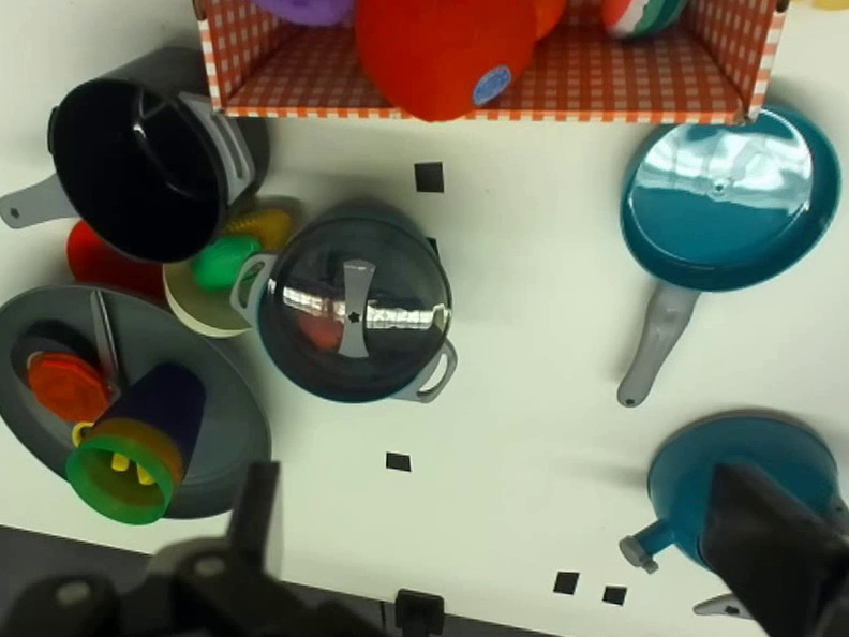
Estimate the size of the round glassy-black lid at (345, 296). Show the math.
Actual size ≈ 11.3 cm
Opposite edges: (291, 242), (420, 371)
Size in pixels = sqrt((420 - 291)^2 + (371 - 242)^2) = 182 px
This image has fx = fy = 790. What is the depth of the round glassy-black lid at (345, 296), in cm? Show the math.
Distance = focal length * actual size / size in pixels = 790 * 11.3 / 182 = 49.0 cm
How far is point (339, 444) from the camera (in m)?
0.671
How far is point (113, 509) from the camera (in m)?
0.592
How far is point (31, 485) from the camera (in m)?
0.787
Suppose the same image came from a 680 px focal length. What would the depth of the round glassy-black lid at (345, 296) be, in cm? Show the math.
Distance = focal length * actual size / size in pixels = 680 * 11.3 / 182 = 42.2 cm
